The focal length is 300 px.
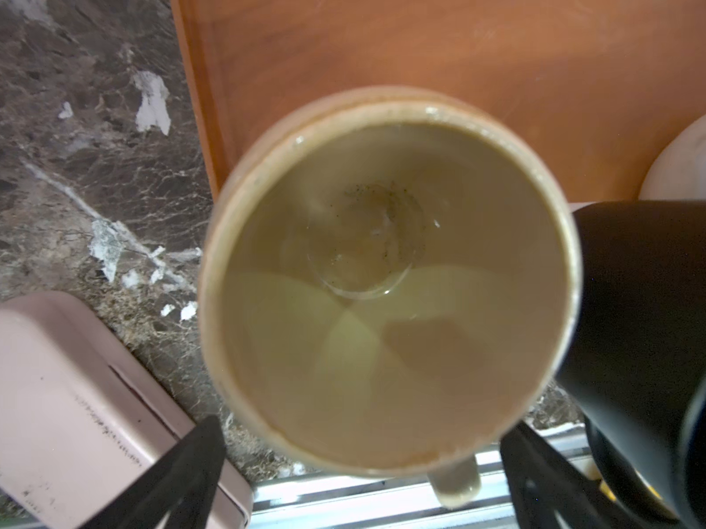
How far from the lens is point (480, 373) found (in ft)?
0.279

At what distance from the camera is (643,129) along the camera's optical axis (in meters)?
0.146

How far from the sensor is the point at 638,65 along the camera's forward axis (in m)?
0.139

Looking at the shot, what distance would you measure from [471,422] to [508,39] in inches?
5.89

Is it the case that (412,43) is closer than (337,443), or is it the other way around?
(337,443)

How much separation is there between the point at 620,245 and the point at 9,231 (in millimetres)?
247

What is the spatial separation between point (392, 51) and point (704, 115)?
0.151 metres

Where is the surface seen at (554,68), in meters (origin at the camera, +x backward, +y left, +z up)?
(-0.136, -0.095, 0.086)

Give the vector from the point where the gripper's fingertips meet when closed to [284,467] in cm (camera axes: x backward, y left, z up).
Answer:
(-9.4, 4.4, -6.9)

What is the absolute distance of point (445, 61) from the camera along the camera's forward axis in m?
0.133

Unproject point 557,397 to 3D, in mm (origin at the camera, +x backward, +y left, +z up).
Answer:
(-191, -134, -81)

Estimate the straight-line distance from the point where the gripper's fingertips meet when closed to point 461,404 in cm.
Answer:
3.4

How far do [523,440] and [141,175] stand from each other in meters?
0.177

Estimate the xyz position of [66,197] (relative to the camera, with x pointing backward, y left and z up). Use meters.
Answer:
(-0.139, 0.132, 0.029)

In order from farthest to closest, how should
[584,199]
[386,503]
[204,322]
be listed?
1. [386,503]
2. [584,199]
3. [204,322]

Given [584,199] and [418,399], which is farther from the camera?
[584,199]

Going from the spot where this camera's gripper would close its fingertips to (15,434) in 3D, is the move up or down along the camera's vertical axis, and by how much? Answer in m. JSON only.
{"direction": "down", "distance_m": 0.019}

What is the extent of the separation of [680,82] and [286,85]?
191mm

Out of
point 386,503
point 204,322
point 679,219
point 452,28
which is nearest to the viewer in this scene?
point 204,322

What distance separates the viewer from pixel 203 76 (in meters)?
0.124

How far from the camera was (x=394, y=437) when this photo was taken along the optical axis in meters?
0.082

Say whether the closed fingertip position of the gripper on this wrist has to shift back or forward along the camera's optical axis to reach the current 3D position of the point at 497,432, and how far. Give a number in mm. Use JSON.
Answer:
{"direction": "back", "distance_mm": 19}

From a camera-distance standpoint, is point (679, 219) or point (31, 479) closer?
point (679, 219)

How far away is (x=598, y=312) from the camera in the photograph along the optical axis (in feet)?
0.282

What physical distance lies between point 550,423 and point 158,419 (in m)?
0.237

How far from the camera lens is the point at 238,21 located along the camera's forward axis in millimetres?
124

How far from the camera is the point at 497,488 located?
20.7 cm
